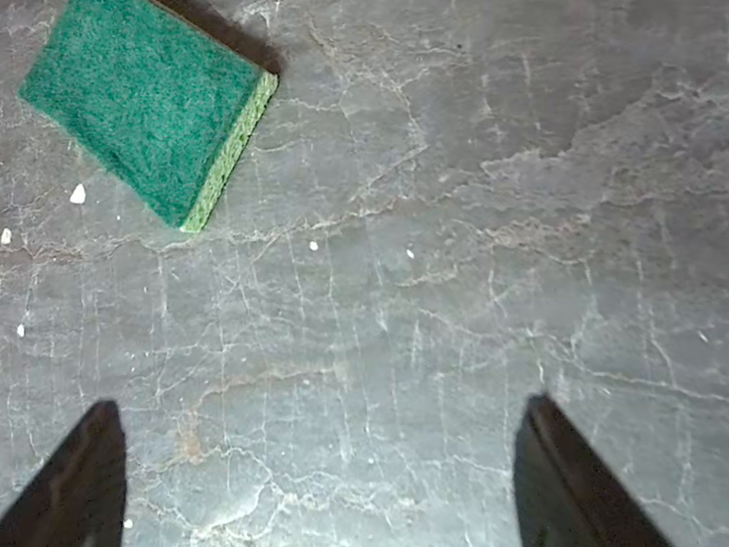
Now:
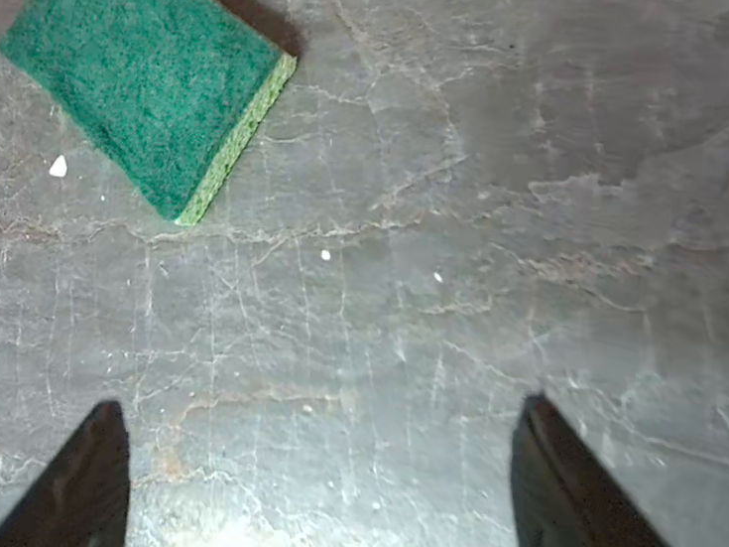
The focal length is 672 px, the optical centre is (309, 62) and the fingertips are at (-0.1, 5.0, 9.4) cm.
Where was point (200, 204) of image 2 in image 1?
[202, 212]
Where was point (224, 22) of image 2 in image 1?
[211, 50]
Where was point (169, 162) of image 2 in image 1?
[171, 177]
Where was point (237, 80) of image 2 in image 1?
[225, 99]
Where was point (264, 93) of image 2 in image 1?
[250, 109]
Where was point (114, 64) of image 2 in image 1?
[120, 96]
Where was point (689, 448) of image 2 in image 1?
[631, 377]
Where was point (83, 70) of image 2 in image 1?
[94, 105]
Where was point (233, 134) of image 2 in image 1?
[226, 147]
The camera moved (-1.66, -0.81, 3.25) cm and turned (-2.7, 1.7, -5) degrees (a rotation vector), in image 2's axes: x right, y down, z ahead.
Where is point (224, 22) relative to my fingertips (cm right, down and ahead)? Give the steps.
Same point in image 1: (211, 50)
Lens distortion: small
Corrected for the turn = (211, 50) rotated by (2.7, -1.7, 5) degrees = (193, 9)
Shift in x = 193 - 224 = -31 px
Pixels from centre = 193 - 309 = -116 px
Depth = (focal length * move right - pixels from centre * move ahead) / shift = (672 * (-1.66) - (-116) * 3.25) / (-31) = (-1115.52 - (-377)) / (-31) = -738.52 / (-31) = 23.8 cm
Right of the camera = (x - centre x) * depth / focal length = (224 - 309) * 23.8 / 672 = -3.0 cm
Down from the camera = (y - centre y) * depth / focal length = (22 - 62) * 23.8 / 672 = -1.4 cm
Offset = (right, down, depth) - fingertips = (-3.0, -1.4, 23.8) - (-0.1, 5.0, 9.4) = (-2.9, -6.4, 14.4) cm
Between the fingers? no
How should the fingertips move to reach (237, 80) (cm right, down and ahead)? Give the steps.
Same point in image 1: (225, 99)
Lens distortion: small
Corrected for the turn = (225, 99) rotated by (2.7, -1.7, 5) degrees = (203, 59)
Shift in x = 203 - 237 = -34 px
Pixels from centre = 203 - 309 = -106 px
Depth = (focal length * move right - pixels from centre * move ahead) / shift = (672 * (-1.66) - (-106) * 3.25) / (-34) = (-1115.52 - (-344.5)) / (-34) = -771.02 / (-34) = 22.7 cm
Right of the camera = (x - centre x) * depth / focal length = (237 - 309) * 22.7 / 672 = -2.4 cm
Down from the camera = (y - centre y) * depth / focal length = (80 - 62) * 22.7 / 672 = 0.6 cm
Offset = (right, down, depth) - fingertips = (-2.4, 0.6, 22.7) - (-0.1, 5.0, 9.4) = (-2.3, -4.4, 13.3) cm
Between the fingers? no
